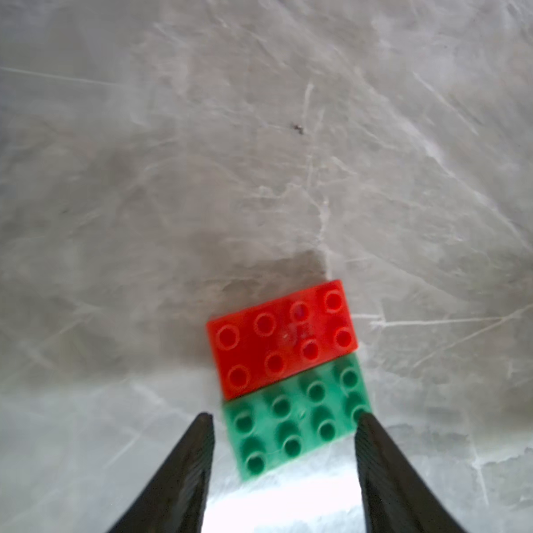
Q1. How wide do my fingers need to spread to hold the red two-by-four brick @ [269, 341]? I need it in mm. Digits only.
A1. 33

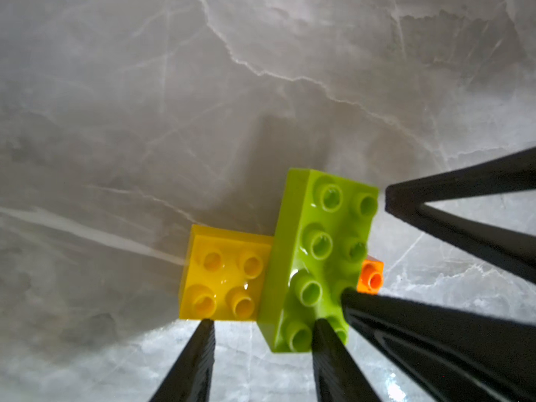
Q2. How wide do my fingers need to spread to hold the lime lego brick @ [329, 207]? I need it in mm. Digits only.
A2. 35

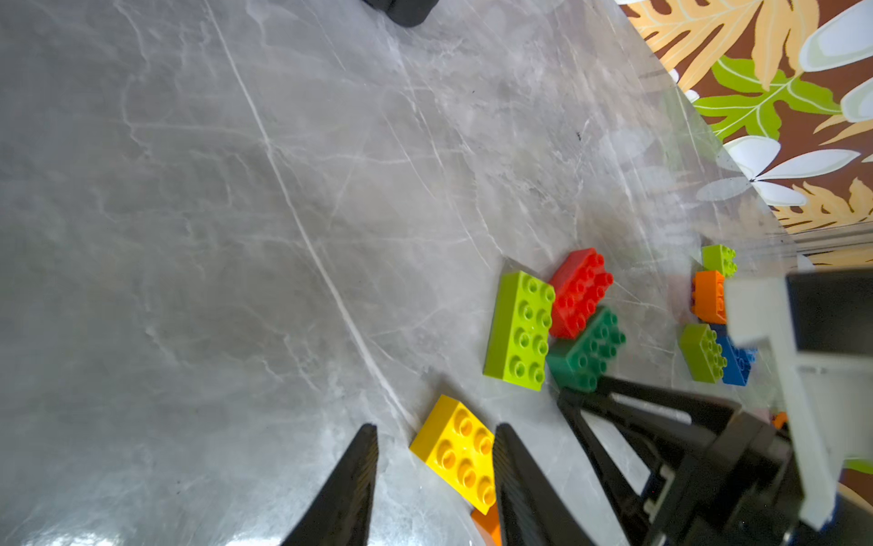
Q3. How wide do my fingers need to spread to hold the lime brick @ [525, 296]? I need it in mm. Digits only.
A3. 36

